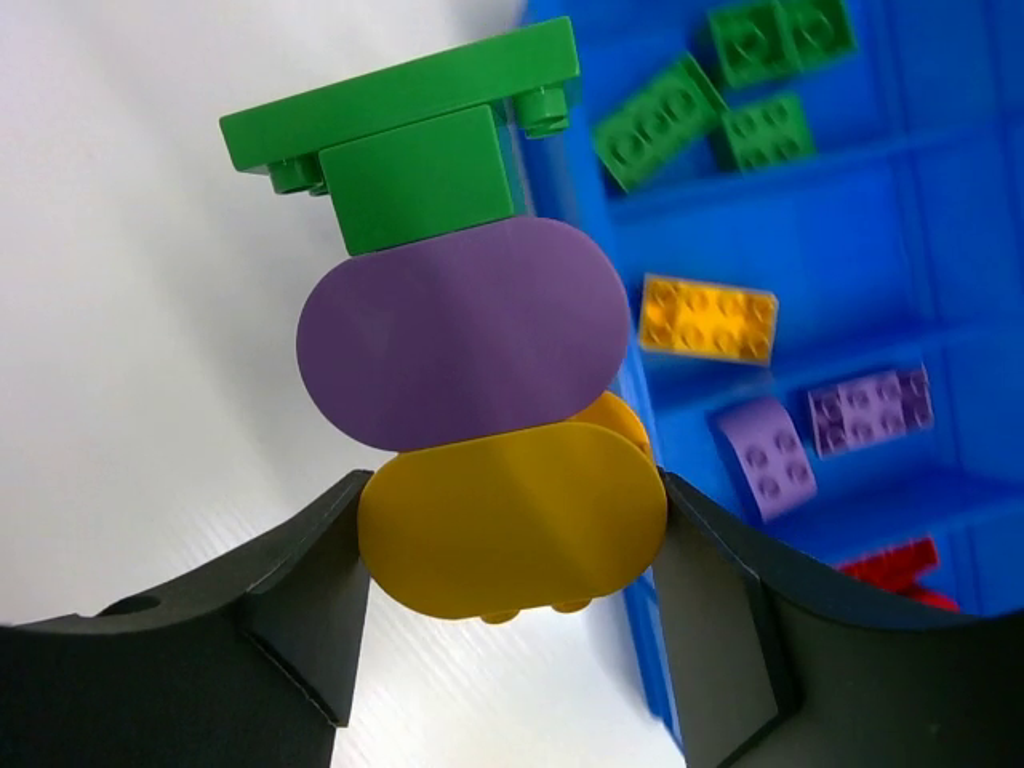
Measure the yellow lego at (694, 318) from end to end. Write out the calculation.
True span ≈ 6.3 cm
Opposite edges: (642, 311), (774, 329)
Span in pixels = √((774 − 642)² + (329 − 311)²) = 133 px
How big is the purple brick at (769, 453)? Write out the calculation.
True span ≈ 5.5 cm
Opposite edges: (745, 403), (794, 506)
Span in pixels = √((794 − 745)² + (506 − 403)²) = 114 px
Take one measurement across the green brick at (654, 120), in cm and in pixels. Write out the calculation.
True span ≈ 3.1 cm
Opposite edges: (635, 94), (677, 151)
Span in pixels = √((677 − 635)² + (151 − 94)²) = 71 px
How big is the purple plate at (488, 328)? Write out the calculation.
True span ≈ 6.2 cm
Opposite edges: (302, 379), (624, 296)
Span in pixels = √((624 − 302)² + (379 − 296)²) = 333 px
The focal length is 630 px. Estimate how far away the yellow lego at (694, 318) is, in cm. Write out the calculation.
Distance from the camera = focal length × true span / span in pixels = 630 × 6.3 / 133 = 29.8 cm
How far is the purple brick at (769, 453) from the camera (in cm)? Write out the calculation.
Distance from the camera = focal length × true span / span in pixels = 630 × 5.5 / 114 = 30.4 cm
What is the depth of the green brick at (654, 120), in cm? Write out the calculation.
Distance from the camera = focal length × true span / span in pixels = 630 × 3.1 / 71 = 27.5 cm
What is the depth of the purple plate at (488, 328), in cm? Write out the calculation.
Distance from the camera = focal length × true span / span in pixels = 630 × 6.2 / 333 = 11.7 cm
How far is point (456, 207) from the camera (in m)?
0.11
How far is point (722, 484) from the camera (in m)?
0.31
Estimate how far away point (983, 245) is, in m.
0.28
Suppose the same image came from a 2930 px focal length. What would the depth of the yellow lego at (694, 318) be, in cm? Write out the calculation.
Distance from the camera = focal length × true span / span in pixels = 2930 × 6.3 / 133 = 138.8 cm
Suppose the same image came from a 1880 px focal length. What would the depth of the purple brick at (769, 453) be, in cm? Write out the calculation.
Distance from the camera = focal length × true span / span in pixels = 1880 × 5.5 / 114 = 90.7 cm
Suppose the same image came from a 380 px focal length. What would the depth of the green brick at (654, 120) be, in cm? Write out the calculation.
Distance from the camera = focal length × true span / span in pixels = 380 × 3.1 / 71 = 16.6 cm
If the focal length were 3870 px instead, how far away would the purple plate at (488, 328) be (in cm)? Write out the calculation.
Distance from the camera = focal length × true span / span in pixels = 3870 × 6.2 / 333 = 72.1 cm
